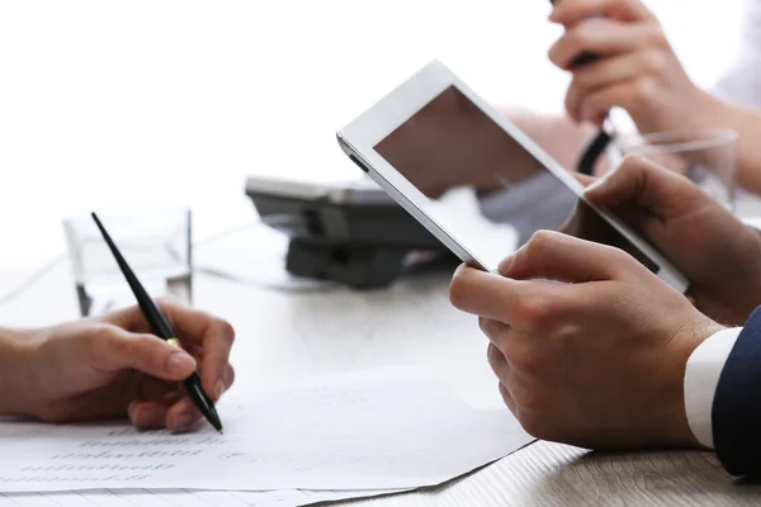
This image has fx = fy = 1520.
Teleop here, how wide is the pen @ [161, 330] so I can set the jaws?

0.010 metres

What's the spatial distance between the pen @ [161, 330] and the tablet @ [482, 160]?
[A] 0.108 metres [B] 0.228 metres

B

Please check if the clear glass @ [140, 250]'s width goes beyond 0.11 metres.
[A] Yes [B] No

B

In the actual world, the clear glass @ [140, 250] is how far from the tablet screen @ [491, 173]?
[A] 0.271 metres [B] 0.595 metres

A

From this vantage point, how far off is the tablet screen @ [491, 173]?
[A] 7.647 metres [B] 0.973 metres [C] 1.935 metres [D] 3.846 metres

B

Estimate the actual length of the tablet @ [482, 160].
[A] 0.047 metres [B] 0.214 metres [C] 0.101 metres

B

